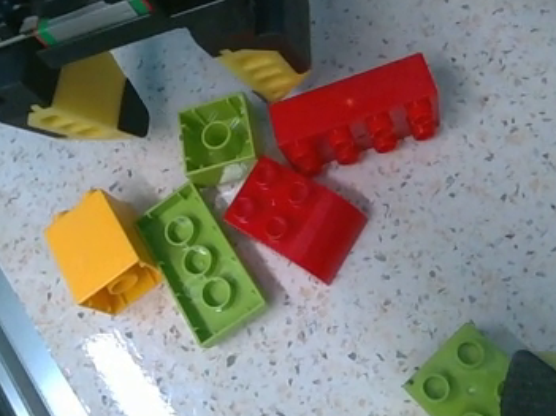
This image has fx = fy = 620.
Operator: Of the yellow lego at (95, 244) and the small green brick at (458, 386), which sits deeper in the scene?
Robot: The yellow lego.
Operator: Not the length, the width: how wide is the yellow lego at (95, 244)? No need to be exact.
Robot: 3 centimetres.
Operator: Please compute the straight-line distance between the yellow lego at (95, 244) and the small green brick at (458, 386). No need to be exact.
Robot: 14 centimetres.
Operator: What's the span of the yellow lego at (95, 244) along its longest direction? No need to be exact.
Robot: 5 centimetres.
